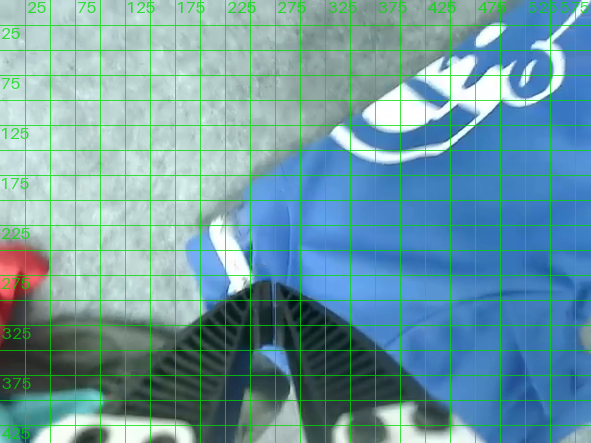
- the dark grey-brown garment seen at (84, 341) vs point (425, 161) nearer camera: point (425, 161)
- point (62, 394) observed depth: 0.230 metres
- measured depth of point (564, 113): 0.197 metres
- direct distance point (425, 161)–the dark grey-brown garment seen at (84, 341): 0.212 metres
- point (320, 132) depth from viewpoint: 0.214 metres
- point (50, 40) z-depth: 0.223 metres
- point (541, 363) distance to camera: 0.217 metres
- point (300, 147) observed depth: 0.217 metres
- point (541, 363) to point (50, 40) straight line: 0.311 metres
